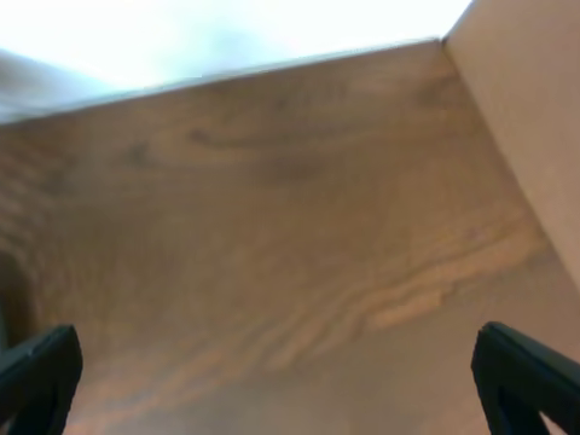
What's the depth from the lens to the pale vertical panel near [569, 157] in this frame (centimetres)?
~45.3 centimetres
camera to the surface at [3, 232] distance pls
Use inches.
~15.8 inches
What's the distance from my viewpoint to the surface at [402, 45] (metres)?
~0.568 metres
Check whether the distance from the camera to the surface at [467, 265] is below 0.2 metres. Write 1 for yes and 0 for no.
0
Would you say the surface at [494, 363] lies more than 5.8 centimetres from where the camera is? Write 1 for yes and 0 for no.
1
